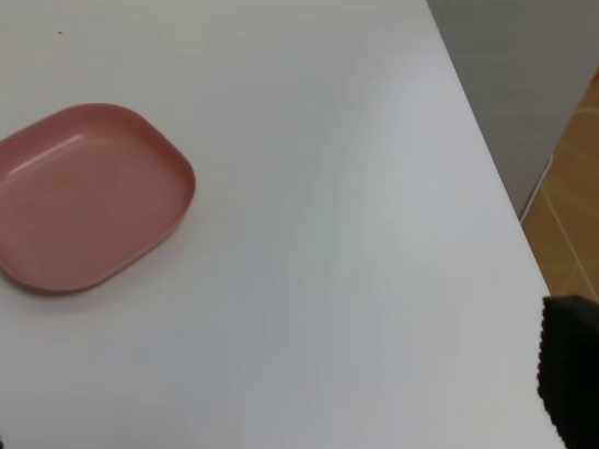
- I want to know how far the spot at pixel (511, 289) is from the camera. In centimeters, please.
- 44cm.
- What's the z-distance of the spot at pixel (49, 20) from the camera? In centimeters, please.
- 59cm.
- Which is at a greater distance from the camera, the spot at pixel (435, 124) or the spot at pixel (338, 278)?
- The spot at pixel (435, 124).
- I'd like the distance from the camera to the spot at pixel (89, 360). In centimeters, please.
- 39cm.
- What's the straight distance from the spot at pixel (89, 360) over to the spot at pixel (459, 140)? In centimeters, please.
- 31cm.
